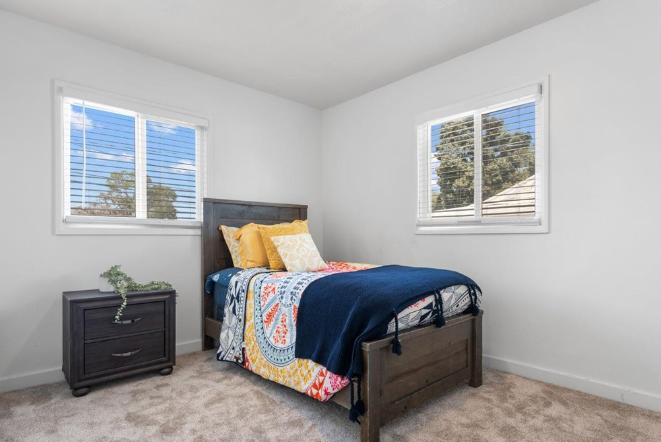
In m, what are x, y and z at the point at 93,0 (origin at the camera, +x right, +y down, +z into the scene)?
(-1.53, -1.42, 2.59)

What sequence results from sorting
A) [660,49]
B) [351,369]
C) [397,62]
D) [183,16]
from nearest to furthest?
[351,369]
[660,49]
[183,16]
[397,62]

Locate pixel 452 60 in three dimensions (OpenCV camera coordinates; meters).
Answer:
(1.06, -1.37, 3.28)

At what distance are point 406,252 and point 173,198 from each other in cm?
218

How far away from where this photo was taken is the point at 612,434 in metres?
1.92

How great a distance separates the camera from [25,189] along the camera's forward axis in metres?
2.75

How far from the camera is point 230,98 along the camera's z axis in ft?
12.6

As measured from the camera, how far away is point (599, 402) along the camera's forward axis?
2.31 metres

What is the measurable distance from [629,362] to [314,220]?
3170 millimetres

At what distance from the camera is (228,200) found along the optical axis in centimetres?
371

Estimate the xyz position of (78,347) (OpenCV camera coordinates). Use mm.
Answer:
(-1607, 812, 2497)

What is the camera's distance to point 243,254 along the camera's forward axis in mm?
3373

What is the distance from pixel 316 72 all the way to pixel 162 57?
133cm

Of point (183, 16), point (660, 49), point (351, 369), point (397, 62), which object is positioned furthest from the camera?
point (397, 62)

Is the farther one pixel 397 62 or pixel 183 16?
pixel 397 62

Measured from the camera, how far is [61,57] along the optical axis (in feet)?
9.59

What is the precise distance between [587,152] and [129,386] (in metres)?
3.48

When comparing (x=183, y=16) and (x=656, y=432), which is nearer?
(x=656, y=432)

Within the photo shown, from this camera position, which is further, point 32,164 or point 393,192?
point 393,192

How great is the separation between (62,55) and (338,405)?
314cm

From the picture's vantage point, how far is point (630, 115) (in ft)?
7.64

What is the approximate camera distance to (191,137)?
143 inches

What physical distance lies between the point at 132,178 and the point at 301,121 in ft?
6.34
